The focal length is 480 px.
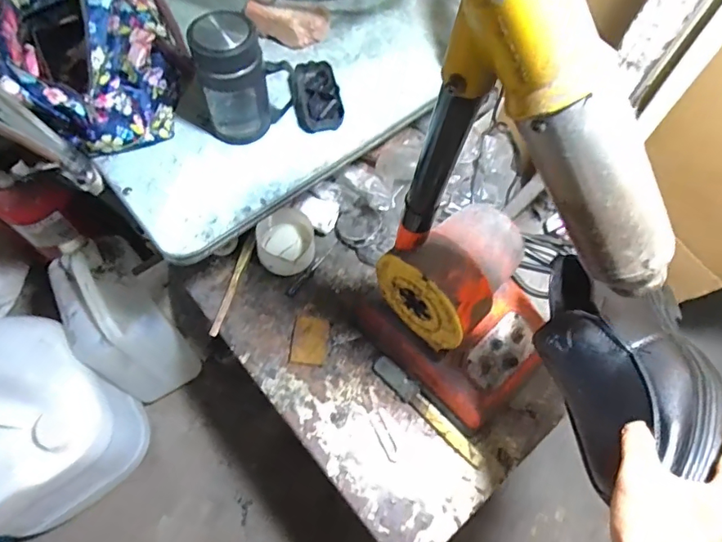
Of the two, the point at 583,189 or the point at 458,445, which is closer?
the point at 583,189

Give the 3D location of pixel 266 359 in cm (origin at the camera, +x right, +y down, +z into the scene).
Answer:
(-13.7, 12.7, 68.1)

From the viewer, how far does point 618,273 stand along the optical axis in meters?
0.345

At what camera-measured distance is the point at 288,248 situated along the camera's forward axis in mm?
750

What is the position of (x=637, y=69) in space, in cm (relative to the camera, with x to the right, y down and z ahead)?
(32.0, -23.4, 55.8)

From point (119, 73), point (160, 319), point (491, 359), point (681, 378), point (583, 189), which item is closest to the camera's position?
point (583, 189)

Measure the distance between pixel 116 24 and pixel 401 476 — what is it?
0.644 meters

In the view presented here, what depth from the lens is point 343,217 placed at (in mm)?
775

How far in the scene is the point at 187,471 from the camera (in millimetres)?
971

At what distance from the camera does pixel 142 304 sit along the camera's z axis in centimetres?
77.3

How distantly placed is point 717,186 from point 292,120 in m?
0.599

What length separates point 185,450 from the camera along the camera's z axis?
0.981 meters

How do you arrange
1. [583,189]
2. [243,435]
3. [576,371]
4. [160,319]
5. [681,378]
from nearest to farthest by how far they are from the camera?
[583,189]
[681,378]
[576,371]
[160,319]
[243,435]

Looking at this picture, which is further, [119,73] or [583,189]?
[119,73]

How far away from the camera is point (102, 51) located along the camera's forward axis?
528 mm

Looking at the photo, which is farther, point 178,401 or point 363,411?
point 178,401

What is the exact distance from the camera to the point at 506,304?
647mm

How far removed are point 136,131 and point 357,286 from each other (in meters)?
0.374

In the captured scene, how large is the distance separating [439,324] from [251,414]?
604mm

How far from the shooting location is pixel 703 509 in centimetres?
29.7

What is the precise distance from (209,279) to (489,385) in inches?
17.13

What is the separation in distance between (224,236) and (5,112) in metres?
0.258

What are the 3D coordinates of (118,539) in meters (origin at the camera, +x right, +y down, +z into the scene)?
(-0.469, 0.519, 0.909)
